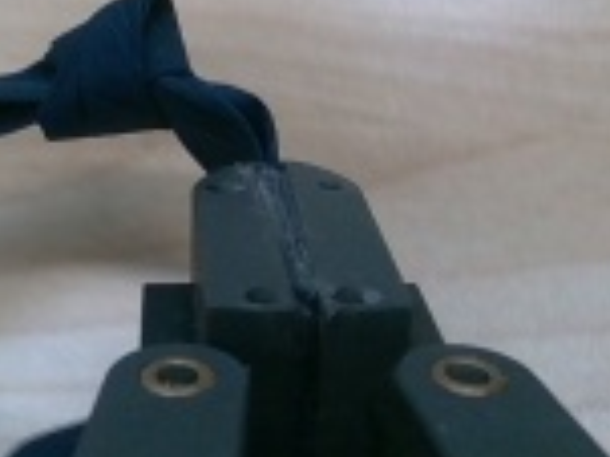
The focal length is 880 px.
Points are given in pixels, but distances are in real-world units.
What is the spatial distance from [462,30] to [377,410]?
0.097m

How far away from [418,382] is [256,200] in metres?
0.033

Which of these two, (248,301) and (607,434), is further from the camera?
(607,434)

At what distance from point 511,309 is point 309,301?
0.059m

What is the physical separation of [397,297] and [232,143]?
41 millimetres

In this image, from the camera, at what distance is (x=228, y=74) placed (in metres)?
0.154

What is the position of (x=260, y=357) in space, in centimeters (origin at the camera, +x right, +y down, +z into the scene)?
(-0.4, 1.2, 8.1)

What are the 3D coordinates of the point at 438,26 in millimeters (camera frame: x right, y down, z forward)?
(23, -36, 159)

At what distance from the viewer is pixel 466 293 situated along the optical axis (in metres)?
0.135

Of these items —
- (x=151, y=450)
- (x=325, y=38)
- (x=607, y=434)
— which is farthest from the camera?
(x=325, y=38)

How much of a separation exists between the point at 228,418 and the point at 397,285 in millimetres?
25

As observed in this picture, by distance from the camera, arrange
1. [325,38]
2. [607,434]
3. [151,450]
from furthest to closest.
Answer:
1. [325,38]
2. [607,434]
3. [151,450]

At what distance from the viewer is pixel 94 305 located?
0.438 feet

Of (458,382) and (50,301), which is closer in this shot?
(458,382)

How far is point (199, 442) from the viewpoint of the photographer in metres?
0.064

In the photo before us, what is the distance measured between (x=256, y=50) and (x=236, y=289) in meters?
0.084

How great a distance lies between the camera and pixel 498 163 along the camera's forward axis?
14.5 centimetres

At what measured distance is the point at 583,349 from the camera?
0.131 metres

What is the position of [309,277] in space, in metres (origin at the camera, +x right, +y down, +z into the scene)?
(0.000, 0.005, 0.085)

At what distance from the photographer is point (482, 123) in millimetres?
149

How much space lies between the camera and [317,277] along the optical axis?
84mm

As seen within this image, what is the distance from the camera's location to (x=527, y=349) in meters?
0.131

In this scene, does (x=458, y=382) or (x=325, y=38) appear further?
(x=325, y=38)
